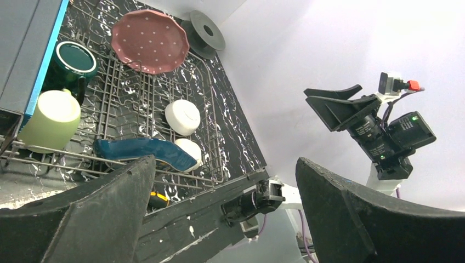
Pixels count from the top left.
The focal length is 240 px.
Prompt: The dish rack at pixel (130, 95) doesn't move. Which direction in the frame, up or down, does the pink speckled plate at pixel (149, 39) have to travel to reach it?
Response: down

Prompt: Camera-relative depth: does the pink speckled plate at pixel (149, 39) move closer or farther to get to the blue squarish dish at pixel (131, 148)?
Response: closer

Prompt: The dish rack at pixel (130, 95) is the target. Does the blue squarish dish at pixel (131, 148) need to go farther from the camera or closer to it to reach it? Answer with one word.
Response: farther

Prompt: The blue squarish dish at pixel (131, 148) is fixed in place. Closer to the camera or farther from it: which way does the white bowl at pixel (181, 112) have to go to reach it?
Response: closer

